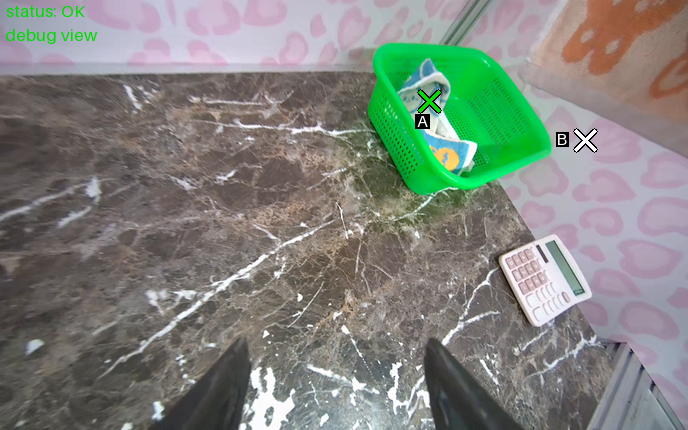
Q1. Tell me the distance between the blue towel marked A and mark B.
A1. approximately 338mm

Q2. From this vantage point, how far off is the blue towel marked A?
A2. approximately 412mm

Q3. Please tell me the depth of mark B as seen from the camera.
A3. approximately 470mm

